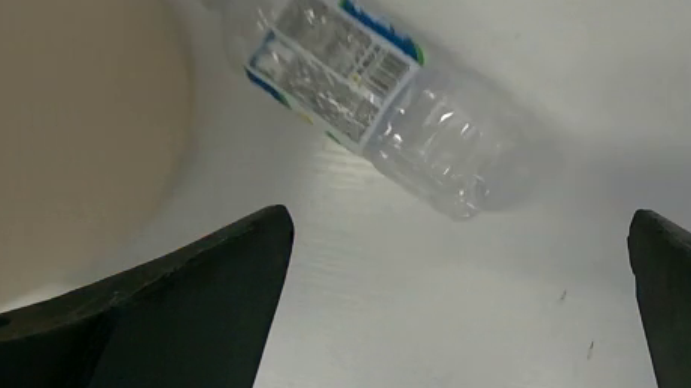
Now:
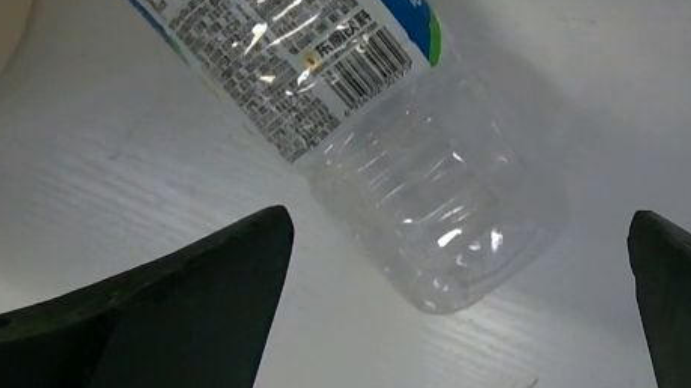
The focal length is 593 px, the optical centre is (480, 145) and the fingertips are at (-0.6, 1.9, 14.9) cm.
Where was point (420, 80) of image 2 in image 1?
[417, 74]
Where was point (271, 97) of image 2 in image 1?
[339, 104]
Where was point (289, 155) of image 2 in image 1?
[356, 137]
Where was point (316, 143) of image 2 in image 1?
[369, 124]
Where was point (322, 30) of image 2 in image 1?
[357, 61]
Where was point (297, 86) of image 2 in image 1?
[351, 94]
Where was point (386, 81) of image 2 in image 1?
[398, 78]
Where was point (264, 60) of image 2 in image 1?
[331, 86]
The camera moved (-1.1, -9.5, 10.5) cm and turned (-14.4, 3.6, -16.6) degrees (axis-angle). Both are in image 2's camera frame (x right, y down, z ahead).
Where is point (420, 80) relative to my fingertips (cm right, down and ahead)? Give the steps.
In image 1: (417, 74)
Lens distortion: small
With the camera's turn undone = (417, 74) rotated by (14.4, -3.6, 16.6) degrees = (421, -107)
Parallax in y = -107 - 80 = -187 px
Pixels from centre = -107 - 145 = -252 px
Depth = (focal length × move down - pixels from centre × move ahead) / parallax = (593 × (-9.5) - (-252) × 10.5) / (-187) = (-5633.5 - (-2646)) / (-187) = -2987.5 / (-187) = 16.0 cm
Right of the camera = (x - centre x) × depth / focal length = (420 - 480) × 16.0 / 593 = -1.6 cm
Down from the camera = (y - centre y) × depth / focal length = (80 - 145) × 16.0 / 593 = -1.8 cm
Offset = (right, down, depth) - fingertips = (-1.6, -1.8, 16.0) - (-0.6, 1.9, 14.9) = (-1.0, -3.7, 1.1) cm
Between the fingers? no
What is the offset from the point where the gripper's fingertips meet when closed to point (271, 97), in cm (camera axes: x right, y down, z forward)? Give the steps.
In image 1: (339, 104)
Lens distortion: small
With the camera's turn undone = (339, 104) rotated by (14.4, -3.6, 16.6) degrees = (331, -100)
Parallax in y = -100 - 97 = -197 px
Pixels from centre = -100 - 145 = -245 px
Depth = (focal length × move down - pixels from centre × move ahead) / parallax = (593 × (-9.5) - (-245) × 10.5) / (-197) = (-5633.5 - (-2572.5)) / (-197) = -3061 / (-197) = 15.5 cm
Right of the camera = (x - centre x) × depth / focal length = (271 - 480) × 15.5 / 593 = -5.5 cm
Down from the camera = (y - centre y) × depth / focal length = (97 - 145) × 15.5 / 593 = -1.3 cm
Offset = (right, down, depth) - fingertips = (-5.5, -1.3, 15.5) - (-0.6, 1.9, 14.9) = (-4.9, -3.2, 0.6) cm
Between the fingers? no
